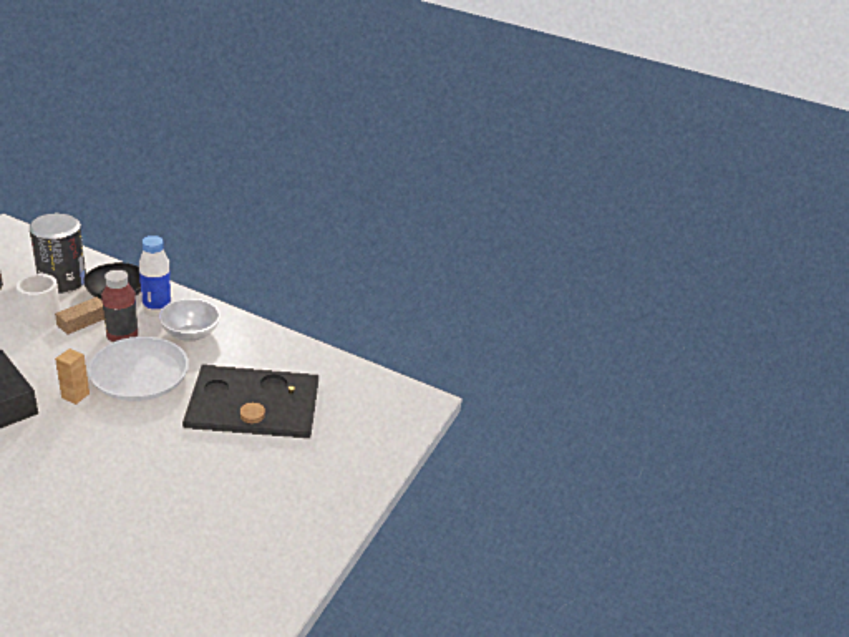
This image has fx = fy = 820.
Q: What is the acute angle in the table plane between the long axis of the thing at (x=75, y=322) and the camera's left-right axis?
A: 50 deg.
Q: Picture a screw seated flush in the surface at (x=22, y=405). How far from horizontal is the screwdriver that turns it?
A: 0 deg.
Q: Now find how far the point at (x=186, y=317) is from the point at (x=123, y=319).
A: 10.6 centimeters.
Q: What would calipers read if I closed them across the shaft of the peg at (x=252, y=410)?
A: 3.3 centimeters.
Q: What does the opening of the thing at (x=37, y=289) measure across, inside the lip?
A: 4.7 centimeters.
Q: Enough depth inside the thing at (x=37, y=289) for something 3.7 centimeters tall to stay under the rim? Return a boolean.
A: True
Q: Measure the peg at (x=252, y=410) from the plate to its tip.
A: 0.8 centimeters.
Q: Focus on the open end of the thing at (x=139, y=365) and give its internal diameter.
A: 12.8 centimeters.
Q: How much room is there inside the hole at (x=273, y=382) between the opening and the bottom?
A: 0.8 centimeters.
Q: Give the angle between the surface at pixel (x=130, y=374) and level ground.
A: 0 deg.
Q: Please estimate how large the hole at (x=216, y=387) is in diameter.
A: 3.5 centimeters.
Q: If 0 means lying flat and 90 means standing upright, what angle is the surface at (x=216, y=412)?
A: 0 deg.
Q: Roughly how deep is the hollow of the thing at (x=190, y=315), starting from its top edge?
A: 3.3 centimeters.
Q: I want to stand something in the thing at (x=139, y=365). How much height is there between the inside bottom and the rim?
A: 1.6 centimeters.
